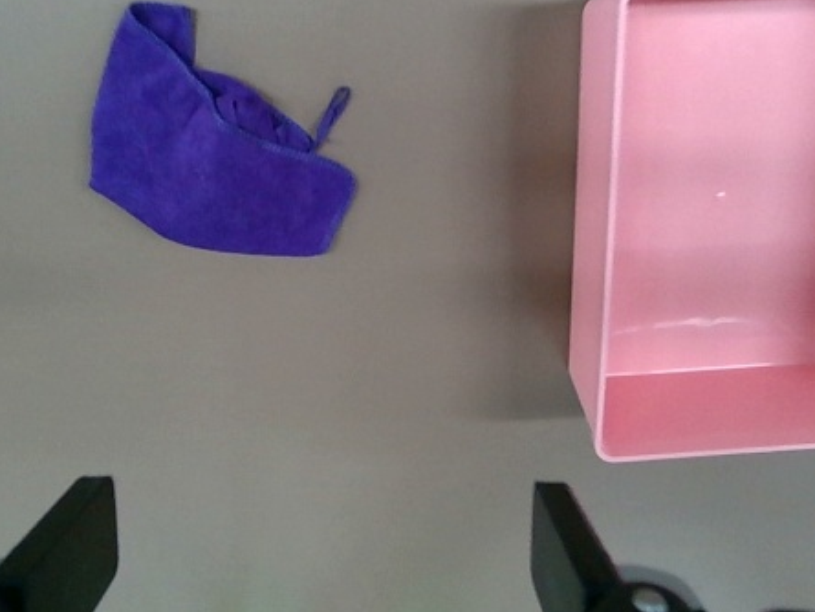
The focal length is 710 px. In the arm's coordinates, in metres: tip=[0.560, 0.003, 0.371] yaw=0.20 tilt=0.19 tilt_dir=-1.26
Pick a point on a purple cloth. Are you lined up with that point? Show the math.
Purple cloth: at (196, 156)
Spot straight below the gripper: (347, 166)
Error right in the image ≈ -0.103 m
Error up in the image ≈ 0.015 m
Image right, in the arm's axes = (cos(yaw), sin(yaw)) = (cos(0.20), sin(0.20)) = (0.980, 0.199)
Image up, in the arm's axes = (-sin(yaw), cos(yaw)) = (-0.199, 0.980)
Move = error right × image right + error up × image up = -0.103 × (0.980, 0.199) + 0.015 × (-0.199, 0.980) = (-0.104, -0.006) m
Goal = tip + move = (0.560, 0.003) + (-0.104, -0.006) = (0.456, -0.003) m
Distance to move = √((-0.104)² + (-0.006)²) = 0.104 m
Lined up (within 0.02 m)? 0.104 ≥ 0.02, so no
